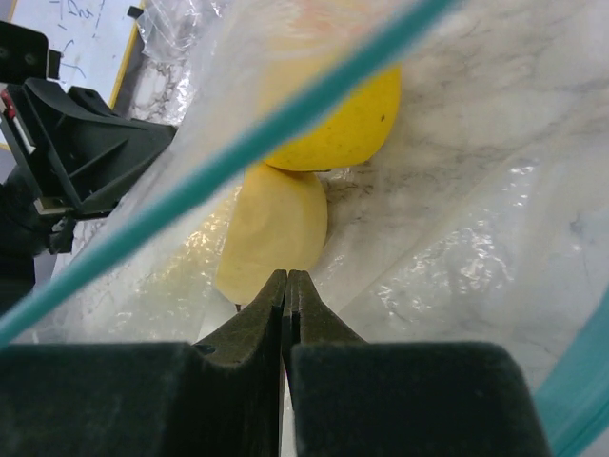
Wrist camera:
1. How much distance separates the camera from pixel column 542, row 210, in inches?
6.0
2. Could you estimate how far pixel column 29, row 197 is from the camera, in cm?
26.7
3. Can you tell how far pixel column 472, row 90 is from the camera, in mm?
183
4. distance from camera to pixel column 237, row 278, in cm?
20.0
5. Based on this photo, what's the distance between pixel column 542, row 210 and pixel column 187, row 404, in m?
0.163
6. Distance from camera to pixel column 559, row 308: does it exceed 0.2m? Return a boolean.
false
